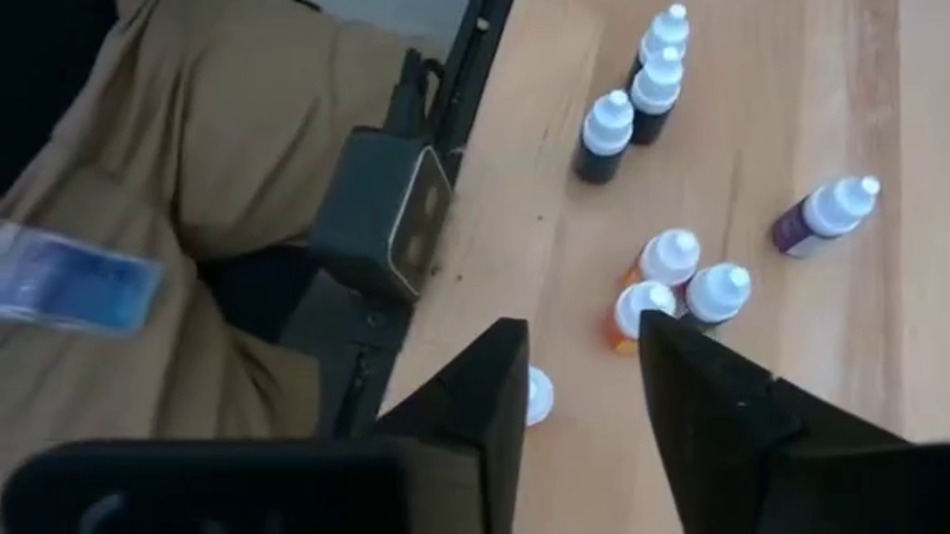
Question: From the camera, how far is the orange bottle at <647, 296>?
Answer: 0.161 metres.

Question: How wide do my fingers need to spread to hold the white-capped bottle at <838, 204>?
Answer: 0.018 metres.

Question: In three-dimensional space, how far apart are the orange bottle at <647, 296> and the white-capped bottle at <838, 204>?
Answer: 0.077 metres.

Question: depth of the white-capped bottle at <838, 204>
Answer: 0.182 metres.

Question: Give an estimate of the overall length of the white-capped bottle at <838, 204>.
Answer: 0.044 metres.

